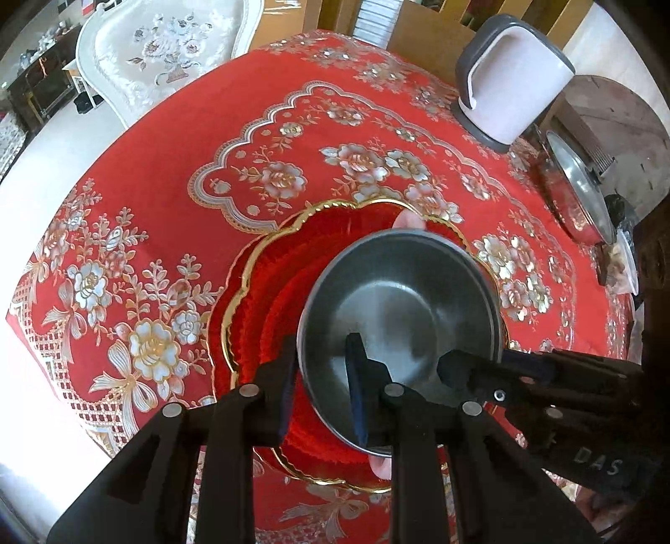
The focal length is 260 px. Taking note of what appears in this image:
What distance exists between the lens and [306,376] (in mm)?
98

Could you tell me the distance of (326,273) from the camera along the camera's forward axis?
10.4cm

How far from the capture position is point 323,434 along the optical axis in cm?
11.8

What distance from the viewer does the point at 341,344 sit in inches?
5.11

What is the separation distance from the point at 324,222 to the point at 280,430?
0.361 feet

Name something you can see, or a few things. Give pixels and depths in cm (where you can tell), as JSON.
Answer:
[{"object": "red plate", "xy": [260, 301], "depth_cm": 13.2}, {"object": "lidded pan", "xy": [582, 188]}, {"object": "metal bowl", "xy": [402, 310], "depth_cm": 13.7}, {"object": "white chair", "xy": [168, 50]}, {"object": "white kettle", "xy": [511, 80]}, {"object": "red flowered tablecloth", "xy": [168, 168], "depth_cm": 22.8}]

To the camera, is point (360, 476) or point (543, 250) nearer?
point (360, 476)

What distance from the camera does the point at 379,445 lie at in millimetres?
65

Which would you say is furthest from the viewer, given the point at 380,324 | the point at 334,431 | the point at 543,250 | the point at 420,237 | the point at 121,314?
the point at 543,250

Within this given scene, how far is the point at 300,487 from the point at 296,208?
24.8 cm

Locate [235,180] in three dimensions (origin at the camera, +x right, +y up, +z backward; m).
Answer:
(-0.086, 0.093, -0.235)

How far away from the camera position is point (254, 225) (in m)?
0.222

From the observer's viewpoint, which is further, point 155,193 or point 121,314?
point 155,193

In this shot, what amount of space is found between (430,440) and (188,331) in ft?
0.621

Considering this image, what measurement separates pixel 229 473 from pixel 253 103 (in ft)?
1.203

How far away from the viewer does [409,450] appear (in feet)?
0.169

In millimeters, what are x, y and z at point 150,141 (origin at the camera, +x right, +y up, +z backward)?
(-215, 166, -237)

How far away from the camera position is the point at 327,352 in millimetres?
125
